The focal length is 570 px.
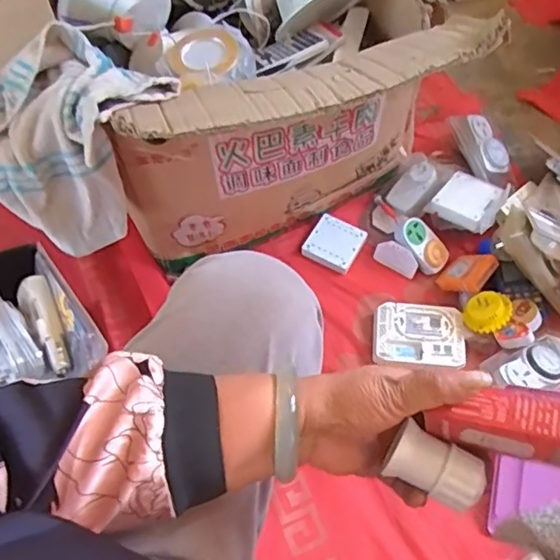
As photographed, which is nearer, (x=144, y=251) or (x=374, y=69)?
(x=374, y=69)

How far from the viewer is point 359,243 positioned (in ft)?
3.219

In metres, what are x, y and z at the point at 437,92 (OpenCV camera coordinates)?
(0.327, -0.387, 1.155)

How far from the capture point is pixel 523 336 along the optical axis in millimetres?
841

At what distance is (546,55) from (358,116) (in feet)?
2.352

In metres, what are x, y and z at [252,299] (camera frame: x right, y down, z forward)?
(-0.019, 0.015, 0.422)

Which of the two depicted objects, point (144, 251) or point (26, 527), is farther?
point (144, 251)

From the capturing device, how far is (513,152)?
43.48 inches

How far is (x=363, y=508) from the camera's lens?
772mm

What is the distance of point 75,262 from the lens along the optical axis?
96.0 cm

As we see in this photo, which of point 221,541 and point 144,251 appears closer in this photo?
point 221,541

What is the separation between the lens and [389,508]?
0.765m

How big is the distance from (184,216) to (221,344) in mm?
486

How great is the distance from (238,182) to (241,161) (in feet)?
0.134

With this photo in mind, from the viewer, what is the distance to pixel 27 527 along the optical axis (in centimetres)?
27.9

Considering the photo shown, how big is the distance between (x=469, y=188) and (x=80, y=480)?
0.799 metres

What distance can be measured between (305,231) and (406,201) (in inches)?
7.46

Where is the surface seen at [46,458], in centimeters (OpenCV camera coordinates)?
(-12.4, 9.6, 31.6)

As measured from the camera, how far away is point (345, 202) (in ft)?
3.458

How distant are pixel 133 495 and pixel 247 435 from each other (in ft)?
0.232

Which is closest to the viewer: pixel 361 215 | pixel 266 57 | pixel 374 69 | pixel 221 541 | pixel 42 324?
pixel 221 541

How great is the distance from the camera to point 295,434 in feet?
1.165

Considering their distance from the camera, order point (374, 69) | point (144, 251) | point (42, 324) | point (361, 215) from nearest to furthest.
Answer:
1. point (374, 69)
2. point (42, 324)
3. point (144, 251)
4. point (361, 215)
